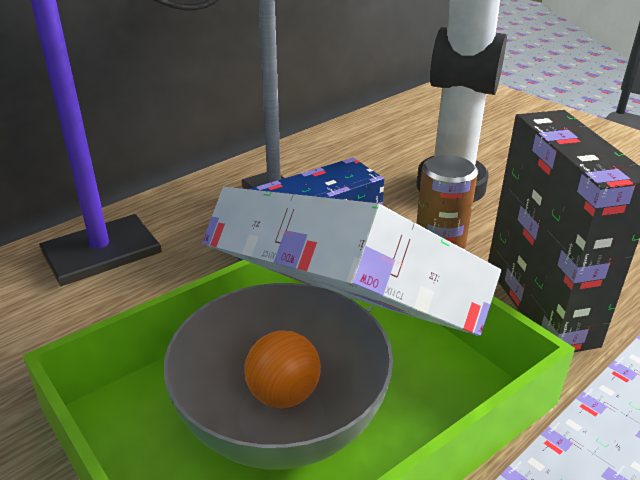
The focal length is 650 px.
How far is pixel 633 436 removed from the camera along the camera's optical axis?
5.520 ft

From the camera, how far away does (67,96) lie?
70.6cm

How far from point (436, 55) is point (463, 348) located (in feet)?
1.257

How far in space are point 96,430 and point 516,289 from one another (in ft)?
1.551

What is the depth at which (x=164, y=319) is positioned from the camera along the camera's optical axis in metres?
0.656

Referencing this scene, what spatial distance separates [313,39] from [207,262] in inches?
19.32

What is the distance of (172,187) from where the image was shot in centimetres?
97.6

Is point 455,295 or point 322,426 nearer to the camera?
point 455,295

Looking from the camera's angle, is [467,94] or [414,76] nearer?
[467,94]

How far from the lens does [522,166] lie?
2.290ft

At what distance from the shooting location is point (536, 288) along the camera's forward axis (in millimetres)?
701

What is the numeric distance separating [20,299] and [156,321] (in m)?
0.217

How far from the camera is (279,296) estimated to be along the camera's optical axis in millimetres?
654

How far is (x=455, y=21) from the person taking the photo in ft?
2.638

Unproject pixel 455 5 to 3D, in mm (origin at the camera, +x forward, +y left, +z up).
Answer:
(792, -166, 287)

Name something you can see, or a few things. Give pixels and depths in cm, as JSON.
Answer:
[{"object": "box", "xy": [356, 254], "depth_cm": 44.3}, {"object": "bowl", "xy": [227, 397], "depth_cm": 62.4}]

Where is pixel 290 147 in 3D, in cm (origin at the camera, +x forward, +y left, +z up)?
(108.7, 4.9, 15.5)

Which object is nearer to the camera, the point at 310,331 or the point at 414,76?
the point at 310,331
